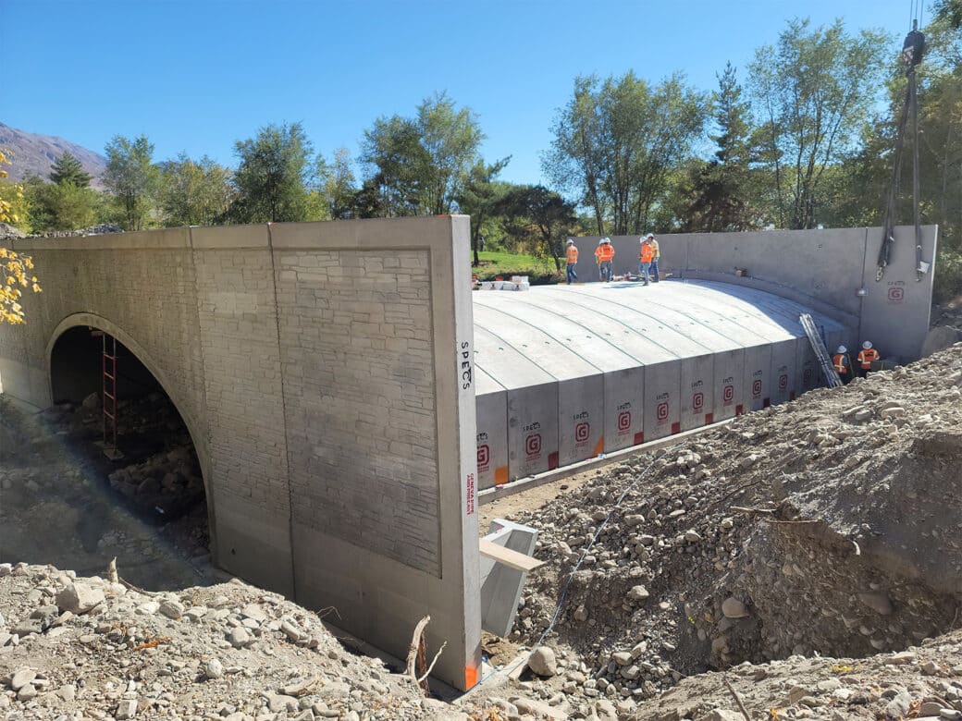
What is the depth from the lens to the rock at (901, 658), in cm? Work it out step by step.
Opposite edges: (885, 661), (917, 656)
Physical span across the line of sight ≈ 23.0 cm
Span in the image = sqrt((917 - 885)^2 + (661 - 656)^2) = 32 px
Focal length ≈ 700 px
Depth = focal length * physical span / span in the image = 700 * 23.0 / 32 = 503.1 cm
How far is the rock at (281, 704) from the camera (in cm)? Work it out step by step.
Opposite edges: (267, 703), (299, 703)
Physical span across the line of sight ≈ 22.7 cm
Span in the image = 299 - 267 = 32 px
Depth = focal length * physical span / span in the image = 700 * 22.7 / 32 = 496.6 cm
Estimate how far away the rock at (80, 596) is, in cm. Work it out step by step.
Opposite edges: (56, 598), (105, 598)
Physical span across the line of sight ≈ 39.8 cm
Span in the image = 105 - 56 = 49 px
Depth = focal length * physical span / span in the image = 700 * 39.8 / 49 = 568.6 cm
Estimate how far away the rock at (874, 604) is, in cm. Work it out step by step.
Opposite edges: (860, 594), (891, 612)
Physical span across the line of sight ≈ 32.5 cm
Span in the image = sqrt((891 - 860)^2 + (612 - 594)^2) = 36 px
Depth = focal length * physical span / span in the image = 700 * 32.5 / 36 = 631.9 cm
